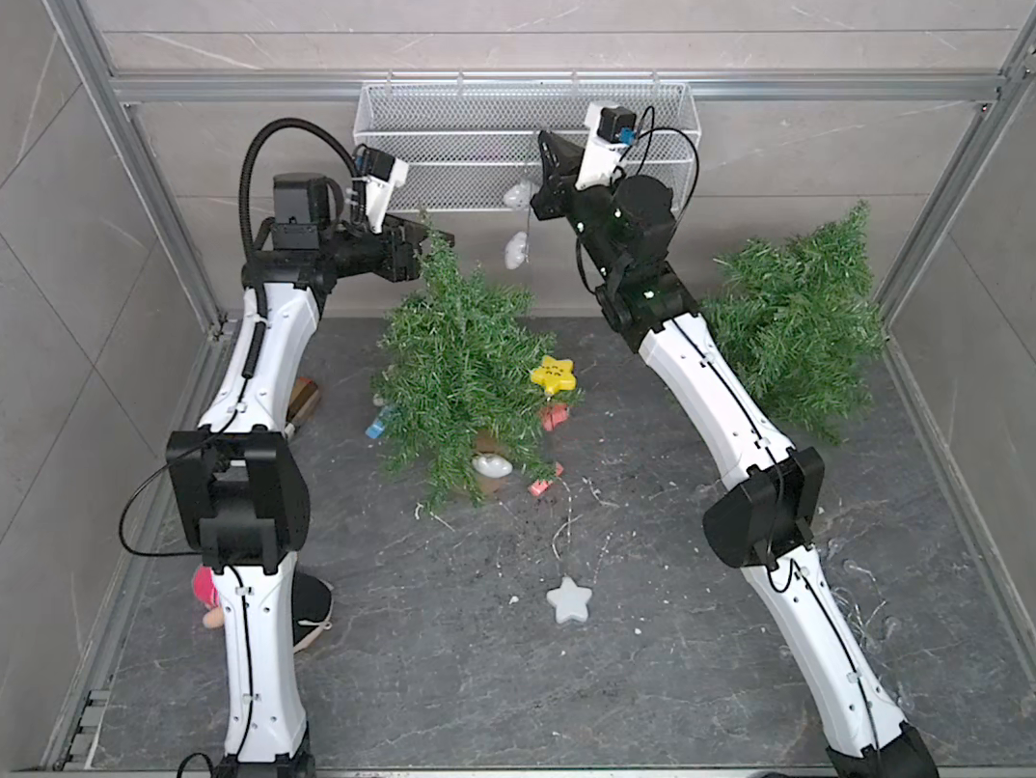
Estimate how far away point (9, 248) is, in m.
0.78
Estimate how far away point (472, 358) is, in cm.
78.4
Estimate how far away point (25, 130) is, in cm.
81.0
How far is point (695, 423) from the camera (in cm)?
72.5
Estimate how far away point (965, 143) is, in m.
1.01
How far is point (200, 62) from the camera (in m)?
0.92
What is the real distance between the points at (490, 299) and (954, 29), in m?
0.69
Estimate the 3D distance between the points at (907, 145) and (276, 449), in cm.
97.2
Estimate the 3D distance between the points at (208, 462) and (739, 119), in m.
0.82
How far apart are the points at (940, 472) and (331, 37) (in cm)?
107.7
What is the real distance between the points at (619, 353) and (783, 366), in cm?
36.5
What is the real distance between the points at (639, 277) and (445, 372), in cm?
23.3
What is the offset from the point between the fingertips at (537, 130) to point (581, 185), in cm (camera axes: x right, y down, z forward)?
4.7, 8.0, -5.4
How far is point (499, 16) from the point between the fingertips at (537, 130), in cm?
16.8
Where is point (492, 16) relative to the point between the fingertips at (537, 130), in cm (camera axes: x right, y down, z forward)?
-5.5, -15.6, 4.1
